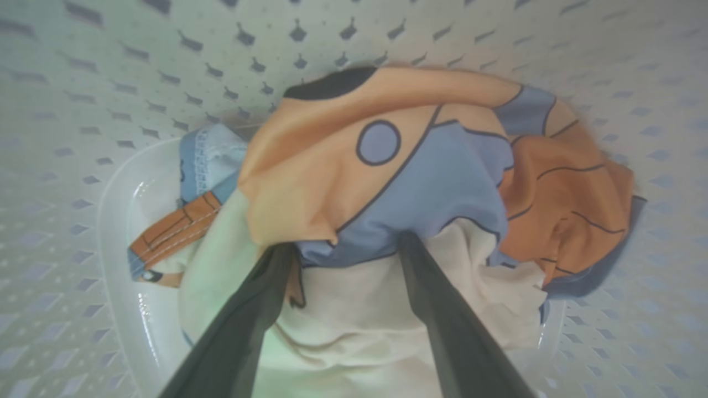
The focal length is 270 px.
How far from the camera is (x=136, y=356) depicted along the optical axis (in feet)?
0.387

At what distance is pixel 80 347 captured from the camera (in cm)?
10.1

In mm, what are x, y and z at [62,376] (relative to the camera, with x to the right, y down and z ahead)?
(-113, 72, 96)

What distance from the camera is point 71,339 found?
99 millimetres

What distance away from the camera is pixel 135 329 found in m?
0.118

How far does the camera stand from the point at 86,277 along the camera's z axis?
101 mm

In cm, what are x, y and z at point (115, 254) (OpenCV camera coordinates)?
(-9.9, 2.6, 10.9)

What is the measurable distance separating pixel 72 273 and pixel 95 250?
0.035 ft

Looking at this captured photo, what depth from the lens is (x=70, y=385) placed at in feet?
0.318

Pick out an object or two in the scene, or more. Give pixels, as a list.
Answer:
- basket (82,111)
- clothes (420,182)

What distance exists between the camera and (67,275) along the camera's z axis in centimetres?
9.4

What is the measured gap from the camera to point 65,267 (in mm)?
93

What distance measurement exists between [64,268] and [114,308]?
0.029 m
